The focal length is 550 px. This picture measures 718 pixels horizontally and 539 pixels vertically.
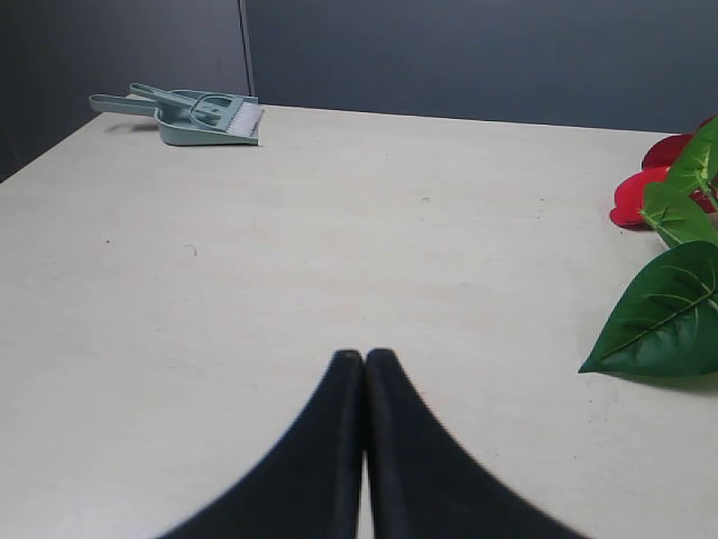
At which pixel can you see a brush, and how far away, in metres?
[195,113], 0.589 metres

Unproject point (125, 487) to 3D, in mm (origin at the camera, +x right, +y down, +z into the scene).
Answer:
(-113, 119, 272)

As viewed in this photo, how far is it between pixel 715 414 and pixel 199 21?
72.9 centimetres

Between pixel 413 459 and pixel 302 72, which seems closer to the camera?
pixel 413 459

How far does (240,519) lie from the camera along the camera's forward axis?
0.061 metres

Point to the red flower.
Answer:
(657,168)

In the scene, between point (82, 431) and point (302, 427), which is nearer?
point (302, 427)

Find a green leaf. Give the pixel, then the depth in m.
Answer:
(666, 316), 0.335 m

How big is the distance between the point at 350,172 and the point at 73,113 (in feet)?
1.785

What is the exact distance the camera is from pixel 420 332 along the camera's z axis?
0.361m

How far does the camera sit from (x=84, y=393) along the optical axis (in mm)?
318

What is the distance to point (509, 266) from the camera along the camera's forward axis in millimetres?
420

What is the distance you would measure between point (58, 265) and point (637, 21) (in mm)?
679

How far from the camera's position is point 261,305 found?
37.8cm

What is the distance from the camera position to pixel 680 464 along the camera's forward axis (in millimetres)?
288

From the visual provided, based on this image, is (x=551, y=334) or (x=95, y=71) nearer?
(x=551, y=334)

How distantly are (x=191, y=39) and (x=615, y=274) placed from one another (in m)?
0.634

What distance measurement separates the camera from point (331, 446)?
3.10 inches

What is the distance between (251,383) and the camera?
0.325 m

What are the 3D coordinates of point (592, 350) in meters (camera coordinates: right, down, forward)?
(0.144, 0.065, 0.339)
